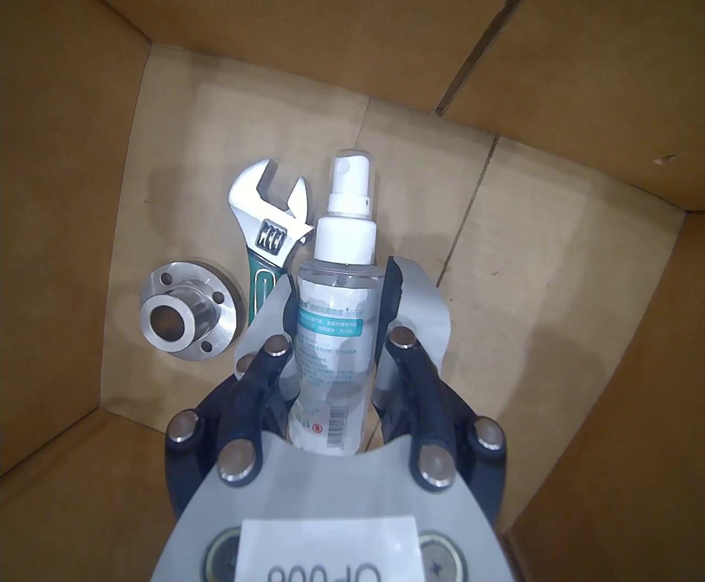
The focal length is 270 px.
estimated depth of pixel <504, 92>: 88 mm
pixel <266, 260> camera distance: 133 mm
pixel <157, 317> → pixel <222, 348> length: 35 mm
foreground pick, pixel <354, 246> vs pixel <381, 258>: pixel <354, 246>
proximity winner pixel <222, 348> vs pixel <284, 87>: pixel <284, 87>
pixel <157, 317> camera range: 130 mm
